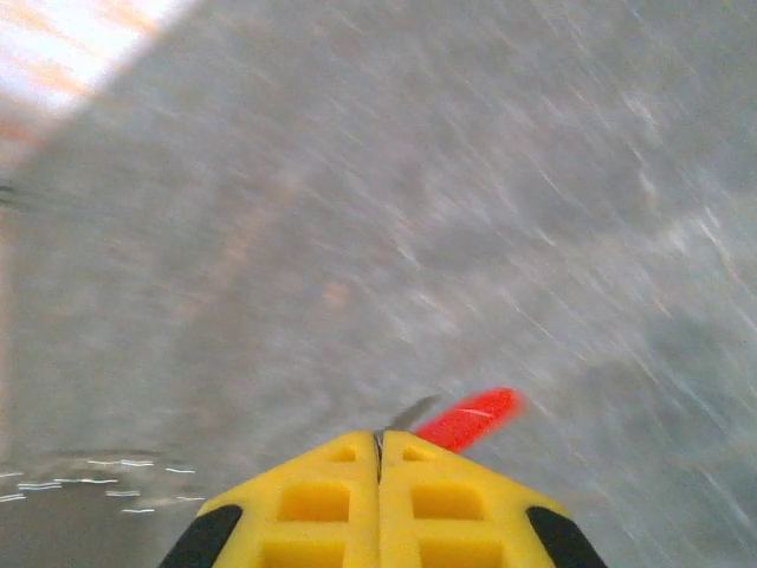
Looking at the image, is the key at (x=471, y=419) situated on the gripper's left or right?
To grasp the key at (x=471, y=419), the jaws have to slide right.
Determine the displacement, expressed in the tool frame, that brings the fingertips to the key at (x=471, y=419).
The fingertips will meet the key at (x=471, y=419) after a gripper-frame move of 4.8 cm right, 10.9 cm down and 12.8 cm forward.
